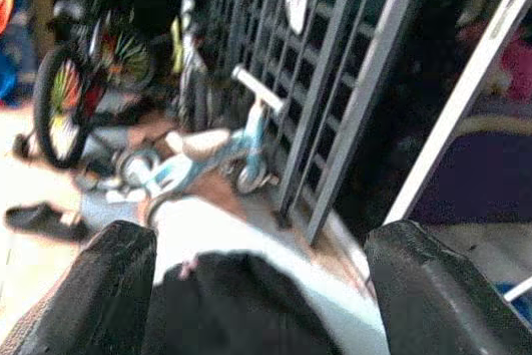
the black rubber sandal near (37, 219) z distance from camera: 114.6 centimetres
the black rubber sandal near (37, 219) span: 23.0 centimetres
